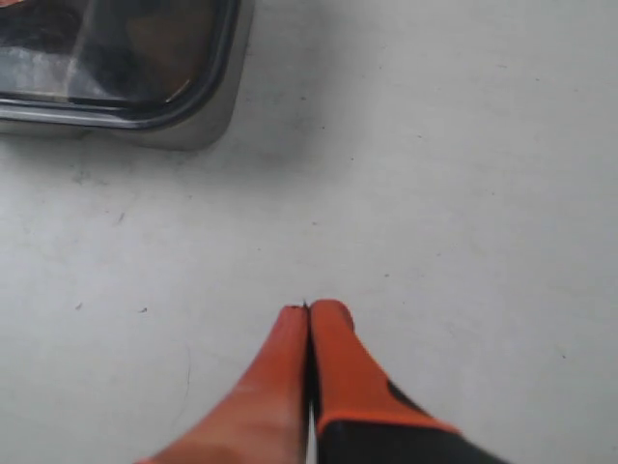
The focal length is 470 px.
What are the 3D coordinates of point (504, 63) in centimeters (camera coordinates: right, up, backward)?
(12.0, 9.0, -29.2)

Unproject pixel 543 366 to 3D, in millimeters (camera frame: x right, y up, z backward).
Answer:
(119, -79, -243)

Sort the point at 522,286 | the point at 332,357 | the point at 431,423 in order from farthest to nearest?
the point at 522,286
the point at 332,357
the point at 431,423

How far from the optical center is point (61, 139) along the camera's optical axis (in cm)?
30.8

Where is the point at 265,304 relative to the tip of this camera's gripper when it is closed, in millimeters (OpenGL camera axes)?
(-25, -18, -145)

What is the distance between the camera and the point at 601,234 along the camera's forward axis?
0.26 metres

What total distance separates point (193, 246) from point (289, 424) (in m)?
0.22

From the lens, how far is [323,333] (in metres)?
0.10

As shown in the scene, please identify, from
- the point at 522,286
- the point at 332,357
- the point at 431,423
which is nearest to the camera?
the point at 431,423

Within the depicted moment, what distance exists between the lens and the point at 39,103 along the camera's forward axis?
8.95 inches

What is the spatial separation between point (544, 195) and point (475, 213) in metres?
0.04

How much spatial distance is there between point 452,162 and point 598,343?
119 millimetres

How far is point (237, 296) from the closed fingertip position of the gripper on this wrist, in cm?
15.4

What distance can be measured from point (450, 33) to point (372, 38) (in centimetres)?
4.9

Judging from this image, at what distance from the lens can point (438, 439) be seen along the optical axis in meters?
0.06

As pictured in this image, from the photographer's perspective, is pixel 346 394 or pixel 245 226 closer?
pixel 346 394

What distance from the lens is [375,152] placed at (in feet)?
0.94

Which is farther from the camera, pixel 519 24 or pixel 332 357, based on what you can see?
pixel 519 24

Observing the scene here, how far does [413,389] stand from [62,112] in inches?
8.61

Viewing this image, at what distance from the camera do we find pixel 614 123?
275 mm

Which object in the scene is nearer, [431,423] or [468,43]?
[431,423]

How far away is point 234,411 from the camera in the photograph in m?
0.07

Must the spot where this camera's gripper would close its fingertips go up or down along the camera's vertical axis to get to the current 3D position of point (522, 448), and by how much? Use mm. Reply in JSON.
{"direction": "down", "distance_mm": 81}

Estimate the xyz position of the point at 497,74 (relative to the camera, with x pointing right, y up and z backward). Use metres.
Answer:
(0.115, 0.083, -0.291)

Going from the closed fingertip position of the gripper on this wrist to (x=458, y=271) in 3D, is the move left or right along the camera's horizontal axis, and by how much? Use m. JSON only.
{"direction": "right", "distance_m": 0.081}

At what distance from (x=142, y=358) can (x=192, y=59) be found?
0.16 meters

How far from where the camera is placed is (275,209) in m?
0.28
